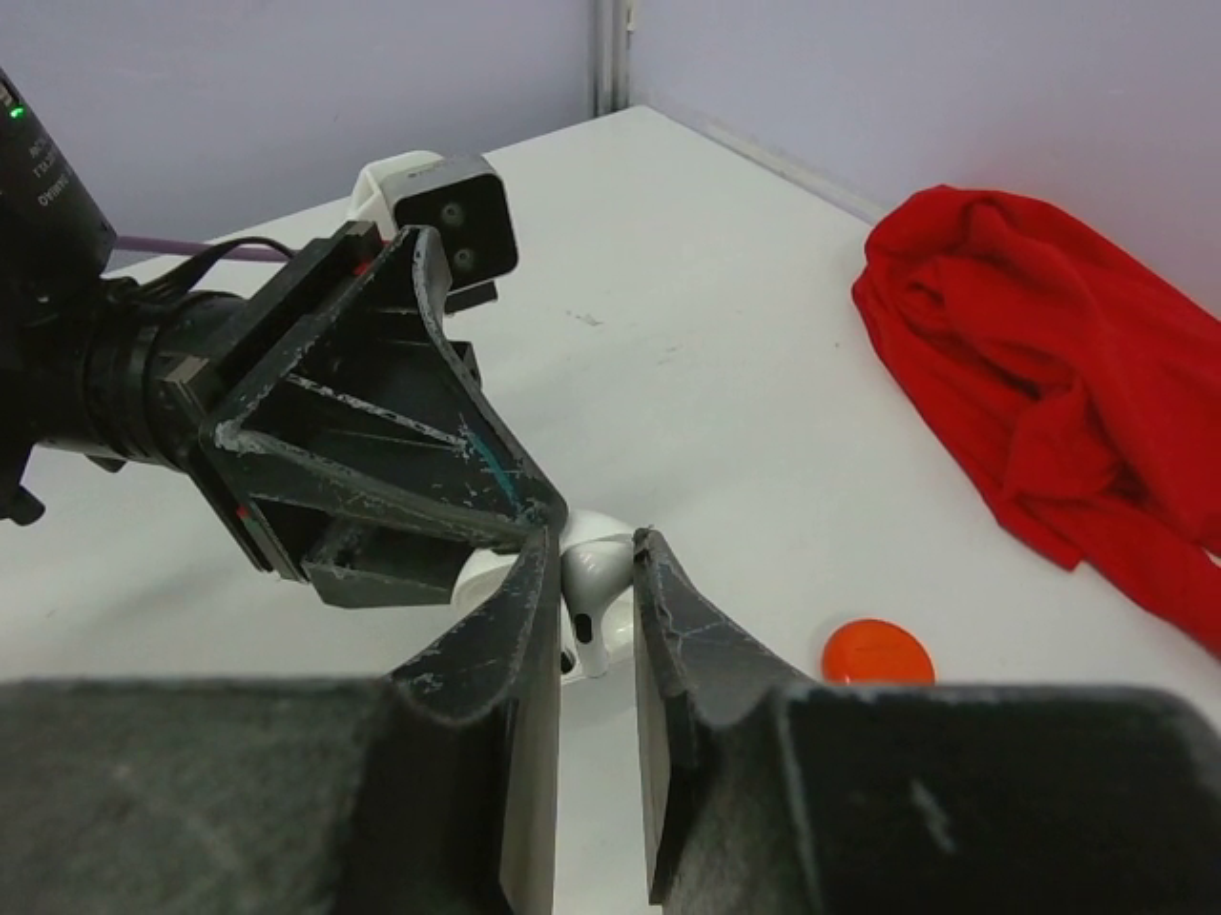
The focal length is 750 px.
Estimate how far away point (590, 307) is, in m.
0.533
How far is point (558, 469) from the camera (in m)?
0.427
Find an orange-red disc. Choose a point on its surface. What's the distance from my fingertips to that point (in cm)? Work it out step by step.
Where the fingertips would meet: pixel (601, 544), depth ~ 14.9 cm
Orange-red disc: pixel (867, 649), depth ~ 33.2 cm
Ahead = object depth - fingertip depth = 33.2 - 14.9 = 18.3 cm
Right of the fingertips ~ 11.6 cm
Down from the fingertips ~ 6.8 cm
Distance = sqrt(ahead**2 + right**2 + down**2) = sqrt(18.3**2 + 11.6**2 + 6.8**2) = 22.7 cm
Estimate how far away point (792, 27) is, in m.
0.591
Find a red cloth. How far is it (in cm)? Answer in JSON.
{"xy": [1061, 370], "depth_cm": 38.9}
